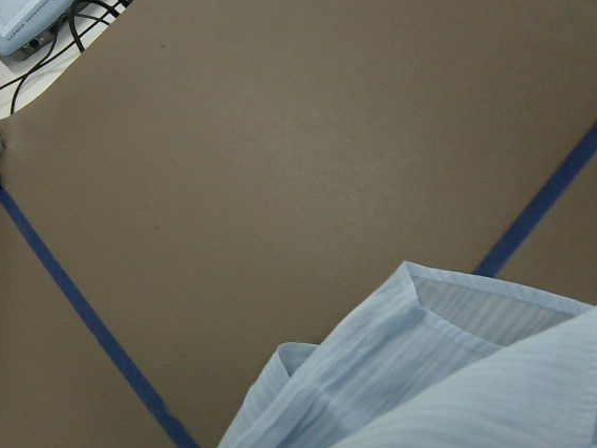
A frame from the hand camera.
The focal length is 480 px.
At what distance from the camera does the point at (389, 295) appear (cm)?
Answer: 26.0 cm
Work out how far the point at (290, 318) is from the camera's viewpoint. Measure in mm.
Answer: 278 mm
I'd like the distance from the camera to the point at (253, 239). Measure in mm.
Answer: 307 mm
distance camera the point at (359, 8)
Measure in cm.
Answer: 36.1 cm
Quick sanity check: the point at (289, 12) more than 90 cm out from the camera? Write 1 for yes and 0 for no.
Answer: 0
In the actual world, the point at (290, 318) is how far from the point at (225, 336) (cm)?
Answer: 4.1 cm
